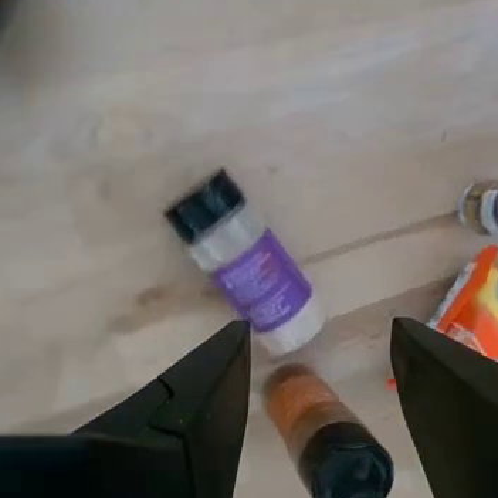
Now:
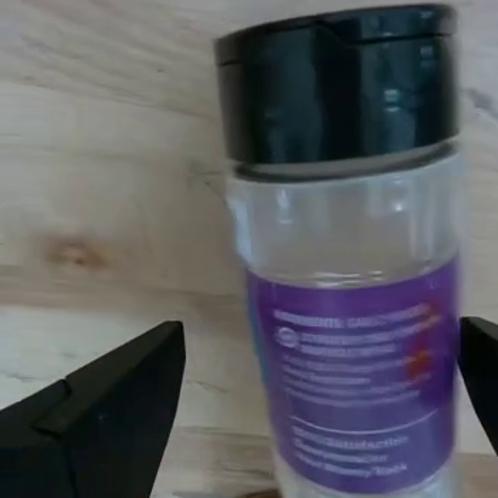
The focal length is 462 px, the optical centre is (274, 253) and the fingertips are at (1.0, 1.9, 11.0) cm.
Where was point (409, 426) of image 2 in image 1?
[281, 290]
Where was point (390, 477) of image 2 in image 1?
[287, 311]
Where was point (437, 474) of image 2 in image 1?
[309, 302]
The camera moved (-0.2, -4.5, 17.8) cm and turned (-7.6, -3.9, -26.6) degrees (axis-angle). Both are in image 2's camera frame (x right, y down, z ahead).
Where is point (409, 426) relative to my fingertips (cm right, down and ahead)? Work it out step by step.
In image 1: (281, 290)
Lens distortion: small
Without the rotation = (281, 290) rotated by (7.6, 3.9, 26.6) degrees = (308, 237)
Shift in y = 237 - 426 = -189 px
Pixels from centre = 237 - 253 = -16 px
Depth = (focal length * move down - pixels from centre * move ahead) / shift = (462 * (-4.5) - (-16) * 17.8) / (-189) = (-2079 - (-284.8)) / (-189) = -1794.2 / (-189) = 9.5 cm
Right of the camera = (x - centre x) * depth / focal length = (409 - 274) * 9.5 / 462 = 2.8 cm
Down from the camera = (y - centre y) * depth / focal length = (426 - 253) * 9.5 / 462 = 3.6 cm
From the fingertips = (right, down, depth) - fingertips = (2.8, 3.6, 9.5) - (1.0, 1.9, 11.0) = (1.8, 1.7, -1.5) cm
Would the fingertips close on that exact spot? maybe
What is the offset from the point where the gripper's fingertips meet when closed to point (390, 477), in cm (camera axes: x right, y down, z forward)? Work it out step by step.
In image 1: (287, 311)
Lens distortion: small
Without the rotation = (287, 311) rotated by (7.6, 3.9, 26.6) degrees = (304, 258)
Shift in y = 258 - 477 = -219 px
Pixels from centre = 258 - 253 = 5 px
Depth = (focal length * move down - pixels from centre * move ahead) / shift = (462 * (-4.5) - 5 * 17.8) / (-219) = (-2079 - 89) / (-219) = -2168 / (-219) = 9.9 cm
Right of the camera = (x - centre x) * depth / focal length = (390 - 274) * 9.9 / 462 = 2.5 cm
Down from the camera = (y - centre y) * depth / focal length = (477 - 253) * 9.9 / 462 = 4.8 cm
From the fingertips = (right, down, depth) - fingertips = (2.5, 4.8, 9.9) - (1.0, 1.9, 11.0) = (1.5, 2.9, -1.1) cm
Would the fingertips close on that exact spot? no
